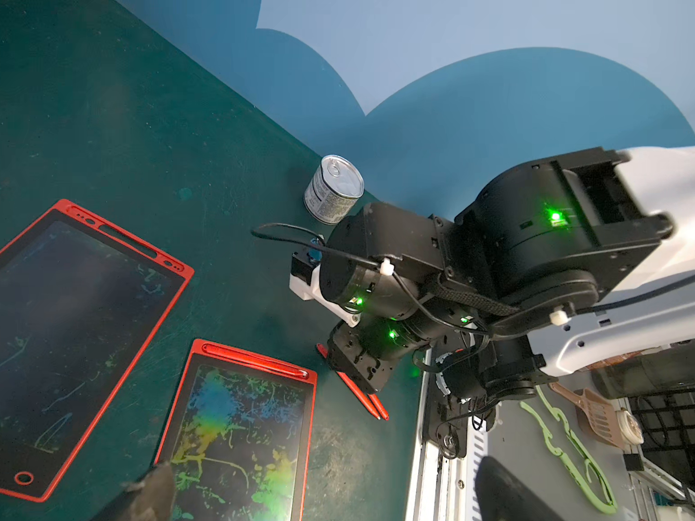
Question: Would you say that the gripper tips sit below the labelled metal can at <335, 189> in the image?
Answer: Yes.

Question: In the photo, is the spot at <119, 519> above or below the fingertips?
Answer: In the photo, the spot at <119, 519> is below the fingertips.

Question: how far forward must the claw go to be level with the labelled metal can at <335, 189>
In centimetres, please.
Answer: Approximately 37.0 cm.

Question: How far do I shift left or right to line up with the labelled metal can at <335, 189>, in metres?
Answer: Maybe 0.014 m right.

